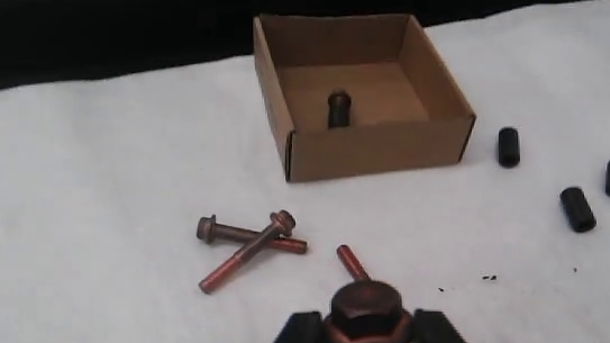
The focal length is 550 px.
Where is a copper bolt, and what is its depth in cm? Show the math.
Location: (283, 222)
Edge pixels: (209, 293), (290, 215)
Apparent span = √((290 - 209)² + (293 - 215)²) = 112 px
Actual span ≈ 7.1 cm
Distance from the camera = focal length × actual span / apparent span = 550 × 7.1 / 112 = 34.9 cm
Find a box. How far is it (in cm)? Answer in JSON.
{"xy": [357, 47], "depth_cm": 52.3}
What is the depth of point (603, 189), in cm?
46.4
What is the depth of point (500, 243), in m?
0.408
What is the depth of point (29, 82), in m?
0.484
